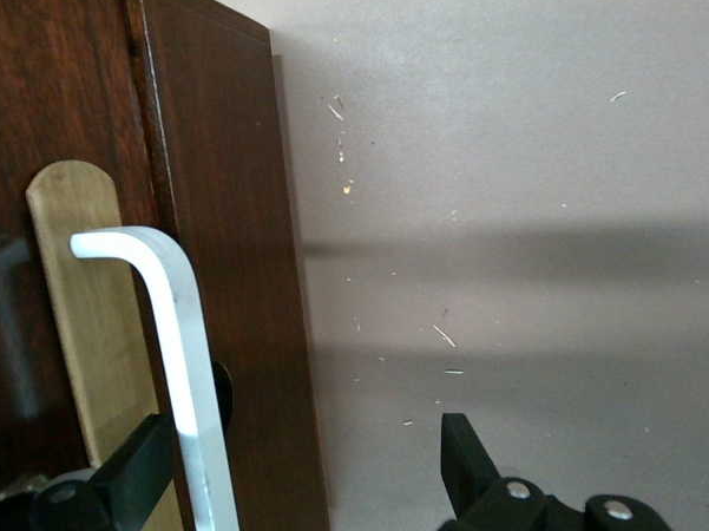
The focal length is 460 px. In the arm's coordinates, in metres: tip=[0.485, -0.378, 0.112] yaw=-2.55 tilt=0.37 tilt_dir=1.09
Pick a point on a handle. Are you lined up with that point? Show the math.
Handle: at (172, 319)
Spot straight below the gripper: (383, 305)
Gap right in the picture ≈ -0.027 m
Gap up in the picture ≈ 0.052 m (measured in the arm's xy plane; from this camera angle, the point appears below the landing spot)
Picture right, in the arm's axes = (cos(yaw), sin(yaw)) = (cos(-2.55), sin(-2.55)) = (-0.830, -0.558)
Picture up, in the arm's axes = (-sin(yaw), cos(yaw)) = (0.558, -0.830)
Move = gap right × picture right + gap up × picture up = -0.027 × (-0.830, -0.558) + 0.052 × (0.558, -0.830) = (0.051, -0.028) m
Goal = tip + move = (0.485, -0.378) + (0.051, -0.028) = (0.536, -0.406) m
Distance to move = √(0.051² + (-0.028)²) = 0.058 m
Lined up (within 0.02 m)? 0.058 ≥ 0.02, so no
